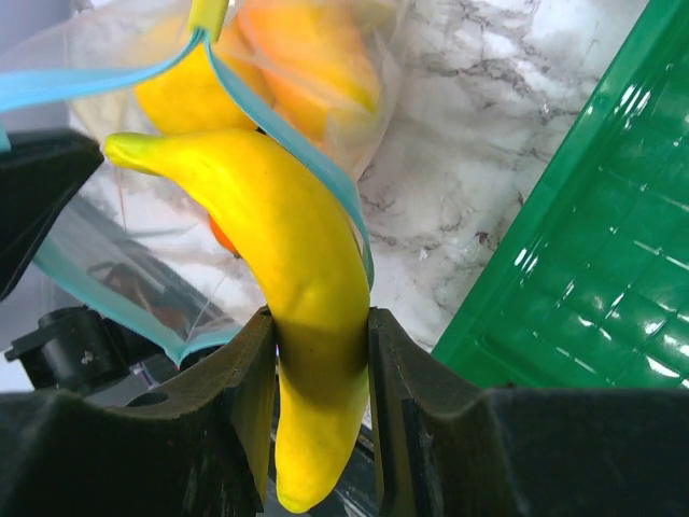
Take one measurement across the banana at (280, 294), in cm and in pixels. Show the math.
Real size ≈ 11.8 cm
Edges: (200, 133), (354, 441)
Apparent size = √((354 - 200)² + (441 - 133)²) = 344 px
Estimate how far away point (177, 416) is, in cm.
5.7
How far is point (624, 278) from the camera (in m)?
0.248
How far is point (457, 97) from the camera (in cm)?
27.6
